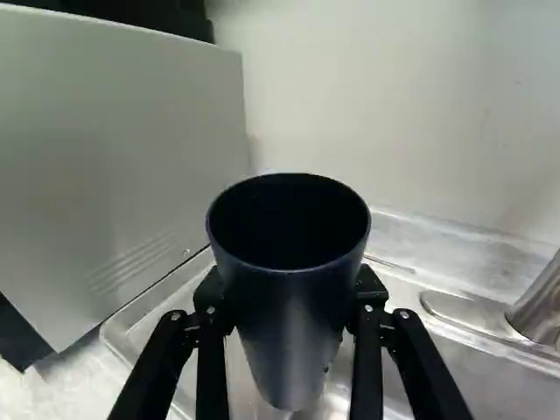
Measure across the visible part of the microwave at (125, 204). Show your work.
Real size ≈ 30.1 cm
Edge pixels: (125, 24), (125, 302)
Size in the image = 302 - 24 = 278 px
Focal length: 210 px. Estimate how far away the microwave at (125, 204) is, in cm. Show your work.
Distance = focal length · real size / size in the image = 210 · 30.1 / 278 = 22.7 cm
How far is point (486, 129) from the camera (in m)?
0.28
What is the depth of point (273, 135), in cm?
43.3
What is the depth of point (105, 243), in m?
0.23
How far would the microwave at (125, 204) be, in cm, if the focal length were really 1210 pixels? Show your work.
Distance = focal length · real size / size in the image = 1210 · 30.1 / 278 = 131.0 cm
